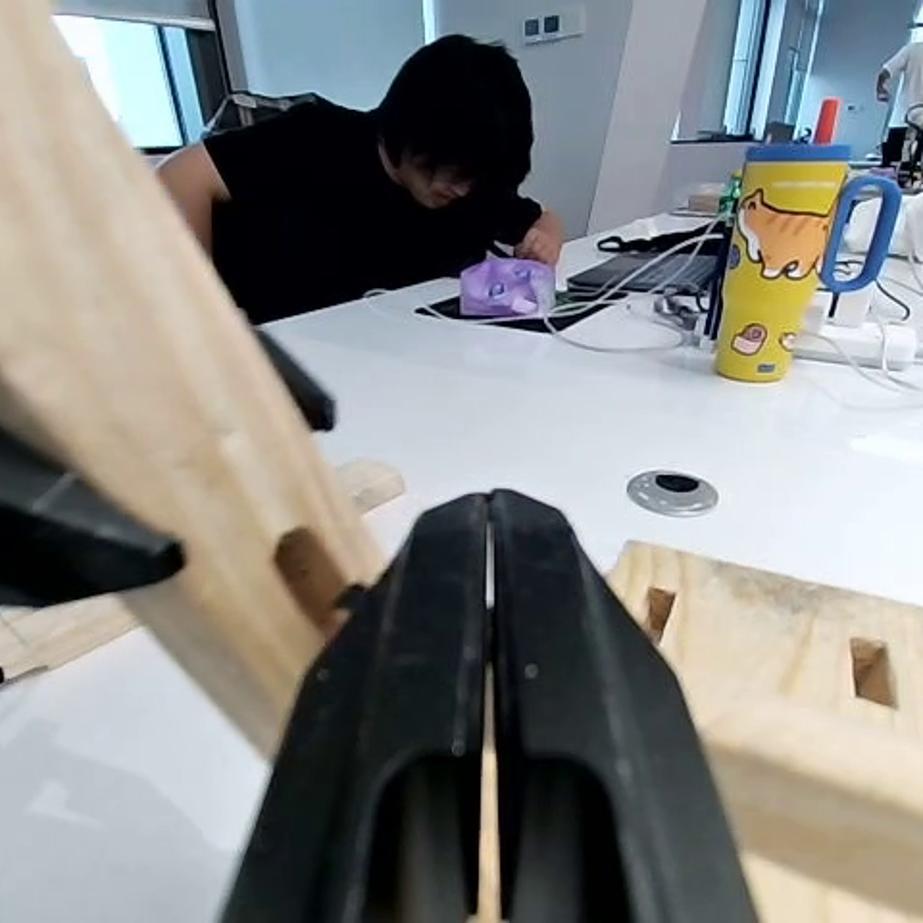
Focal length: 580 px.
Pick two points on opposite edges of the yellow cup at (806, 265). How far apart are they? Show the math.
True size ≈ 14.0 cm
Edge pixels: (729, 252), (875, 277)
Size in the image = √((875 − 729)² + (277 − 252)²) = 148 px
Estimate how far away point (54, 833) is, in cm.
19.6
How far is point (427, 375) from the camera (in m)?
0.586
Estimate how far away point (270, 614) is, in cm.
9.7
